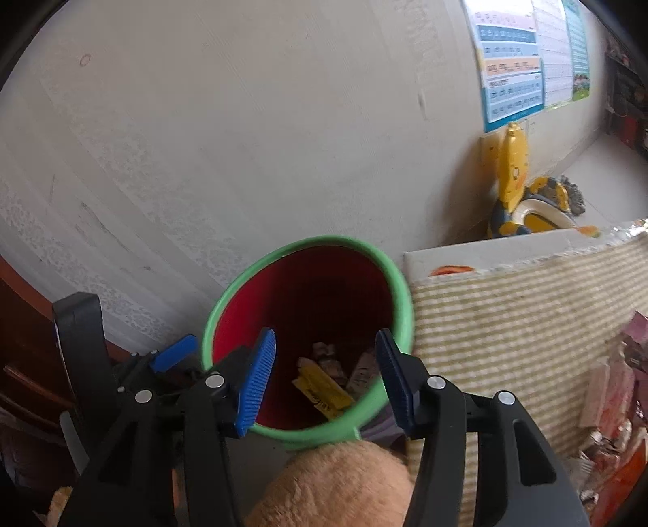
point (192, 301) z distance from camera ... 48.1 cm
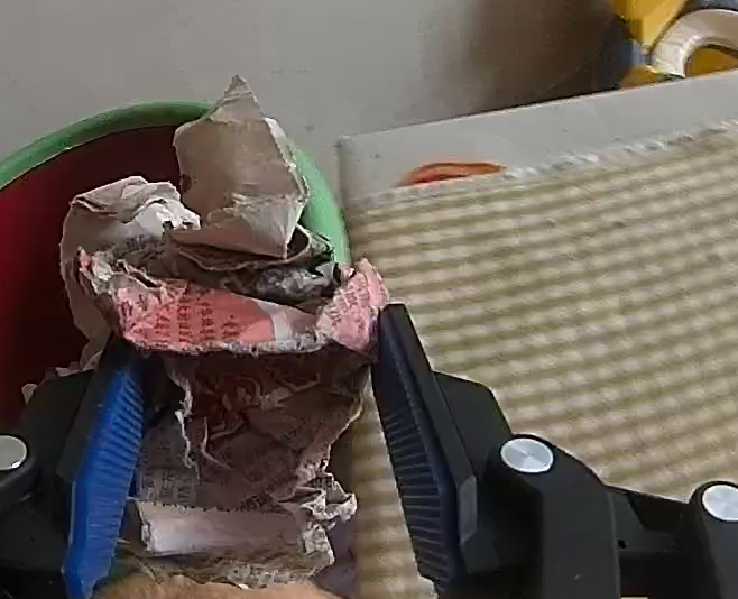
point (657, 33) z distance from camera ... 70.3 cm
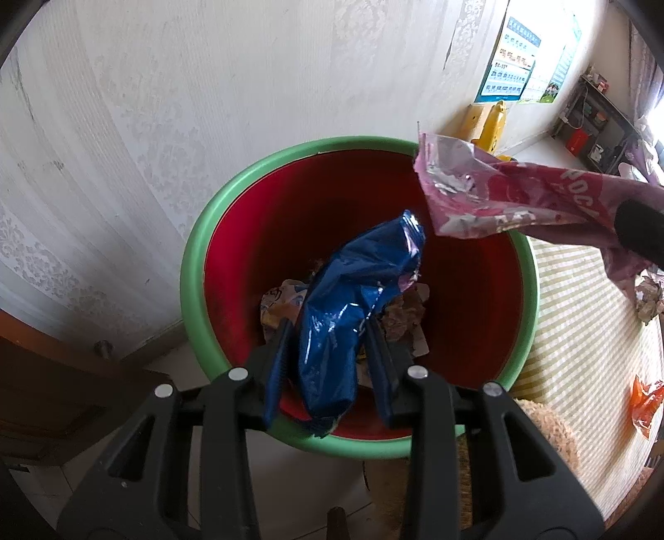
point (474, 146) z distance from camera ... 11.0 cm
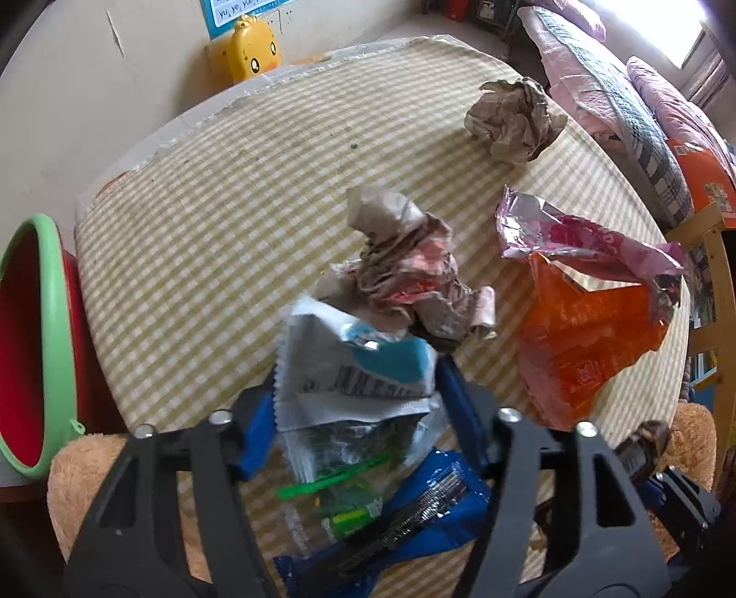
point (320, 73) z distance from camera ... 21.2 cm
